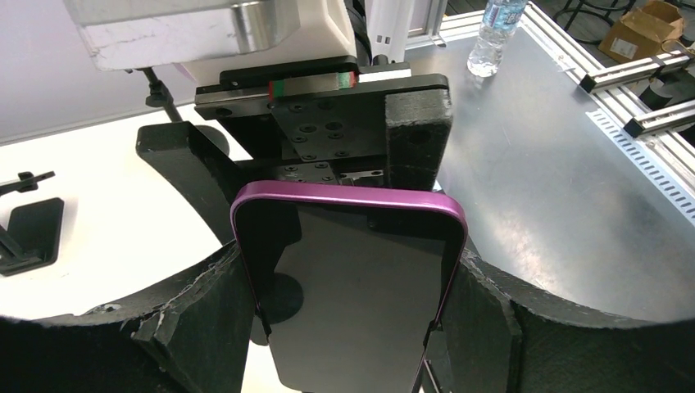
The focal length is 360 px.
camera-to-surface at [274, 329] distance	15.6 centimeters
depth reading for the surface at [119, 192]	56.4 centimeters
the surface at [439, 146] range from camera	12.2 centimeters
distance camera to the surface at [237, 278]	11.4 centimeters
